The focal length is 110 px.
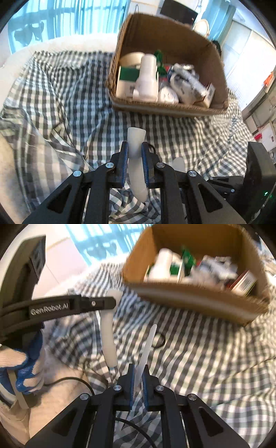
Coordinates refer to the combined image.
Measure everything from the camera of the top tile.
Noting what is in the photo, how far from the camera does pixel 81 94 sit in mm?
234

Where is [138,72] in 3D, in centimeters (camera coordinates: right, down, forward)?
(0.8, -9.5, 20.6)

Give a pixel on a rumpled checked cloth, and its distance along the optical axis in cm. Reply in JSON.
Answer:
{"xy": [96, 110], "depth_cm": 23.2}

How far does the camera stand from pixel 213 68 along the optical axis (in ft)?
0.690

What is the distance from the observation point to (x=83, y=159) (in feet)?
0.585

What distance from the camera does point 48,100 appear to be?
16.0 centimetres

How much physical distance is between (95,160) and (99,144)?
34 millimetres

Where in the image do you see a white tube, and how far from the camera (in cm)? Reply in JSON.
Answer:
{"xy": [136, 137], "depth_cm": 12.2}

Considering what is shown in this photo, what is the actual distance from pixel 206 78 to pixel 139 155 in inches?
11.51

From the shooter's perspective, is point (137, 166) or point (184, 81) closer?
point (137, 166)

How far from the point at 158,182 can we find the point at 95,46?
0.409m

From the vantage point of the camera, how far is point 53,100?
0.564 feet

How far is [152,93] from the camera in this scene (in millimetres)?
177

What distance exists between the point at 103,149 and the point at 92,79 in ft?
0.584

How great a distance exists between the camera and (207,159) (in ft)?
0.656

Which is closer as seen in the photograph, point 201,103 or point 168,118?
point 201,103

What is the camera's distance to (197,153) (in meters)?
0.217

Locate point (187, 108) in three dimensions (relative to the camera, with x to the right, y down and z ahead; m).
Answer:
(0.095, -0.017, 0.172)

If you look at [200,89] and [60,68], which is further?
[60,68]
